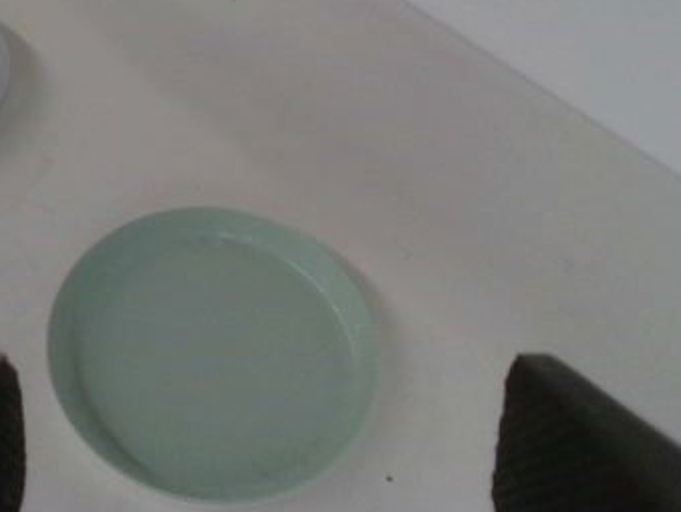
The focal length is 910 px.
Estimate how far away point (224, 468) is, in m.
0.483
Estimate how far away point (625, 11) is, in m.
0.627
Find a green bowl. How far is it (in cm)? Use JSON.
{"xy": [212, 339], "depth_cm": 53.0}
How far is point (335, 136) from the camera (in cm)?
64.0
